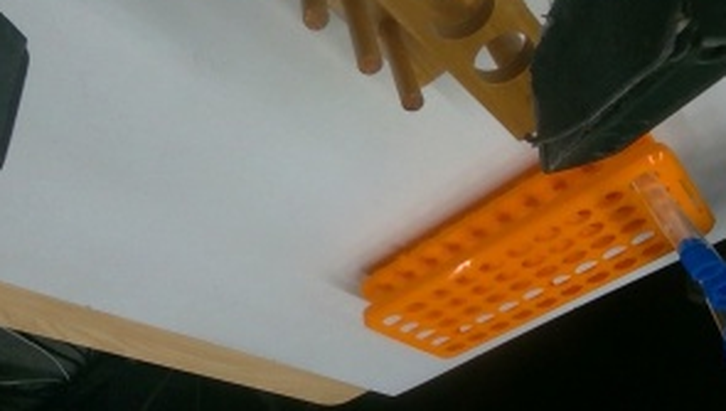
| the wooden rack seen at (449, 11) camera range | 8 inches |
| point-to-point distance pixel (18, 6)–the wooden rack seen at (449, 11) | 8 inches |
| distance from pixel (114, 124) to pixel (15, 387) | 79 inches |
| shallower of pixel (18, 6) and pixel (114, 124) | pixel (18, 6) |
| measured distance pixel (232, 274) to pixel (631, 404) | 35 inches |
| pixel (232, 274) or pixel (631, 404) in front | pixel (232, 274) |
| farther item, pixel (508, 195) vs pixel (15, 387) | pixel (15, 387) |
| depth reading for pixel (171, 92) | 11 inches |
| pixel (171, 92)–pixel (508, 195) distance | 9 inches |
